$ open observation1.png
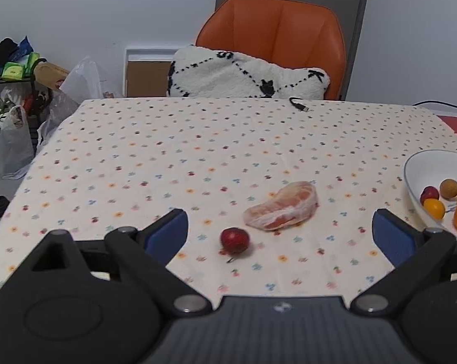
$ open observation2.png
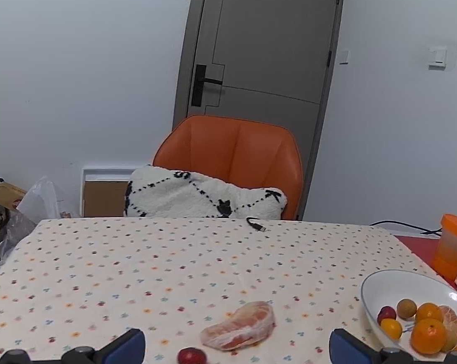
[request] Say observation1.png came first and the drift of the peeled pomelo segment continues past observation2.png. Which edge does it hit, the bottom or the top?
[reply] the bottom
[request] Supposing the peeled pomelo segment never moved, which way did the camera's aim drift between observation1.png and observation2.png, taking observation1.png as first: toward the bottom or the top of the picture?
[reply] the top
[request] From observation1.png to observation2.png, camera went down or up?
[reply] up
